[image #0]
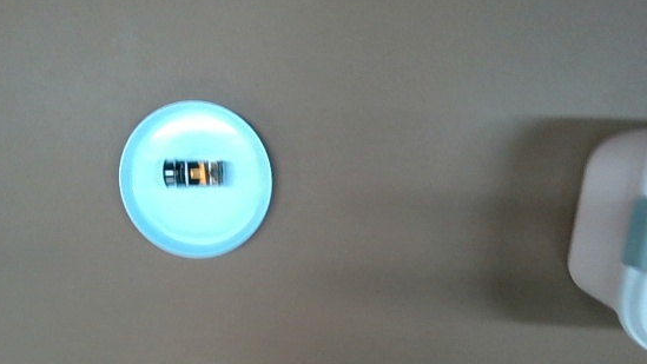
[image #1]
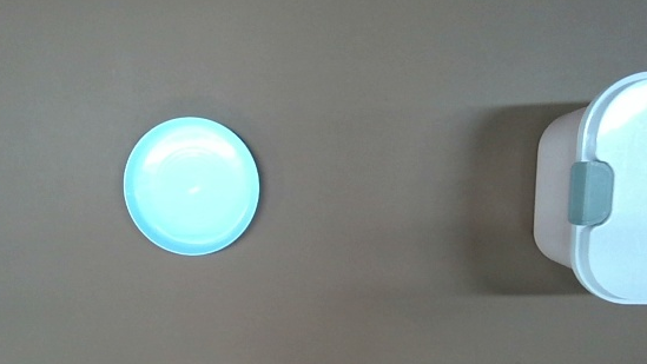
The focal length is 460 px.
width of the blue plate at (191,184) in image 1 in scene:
18.6 centimetres
